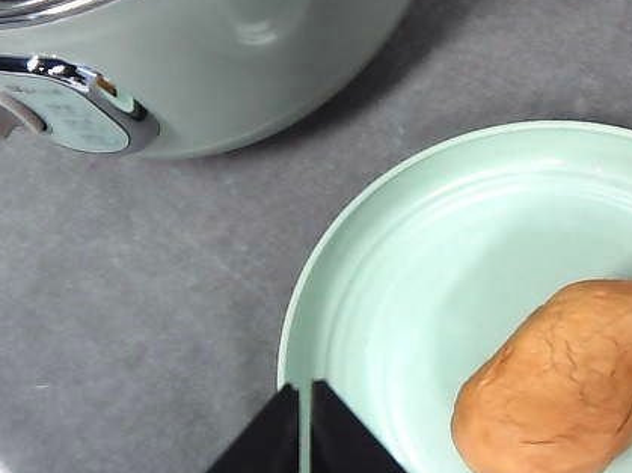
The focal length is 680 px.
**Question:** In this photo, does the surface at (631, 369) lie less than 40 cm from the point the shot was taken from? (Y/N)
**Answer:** Y

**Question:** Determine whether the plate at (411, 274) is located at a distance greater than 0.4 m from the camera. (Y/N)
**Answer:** N

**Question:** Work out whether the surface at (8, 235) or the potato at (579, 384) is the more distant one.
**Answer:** The surface at (8, 235)

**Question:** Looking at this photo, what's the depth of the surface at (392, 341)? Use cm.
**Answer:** About 29.3 cm

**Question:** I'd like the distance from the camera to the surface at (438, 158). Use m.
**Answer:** About 0.286 m

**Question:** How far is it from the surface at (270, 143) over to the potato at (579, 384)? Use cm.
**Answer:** About 19.0 cm

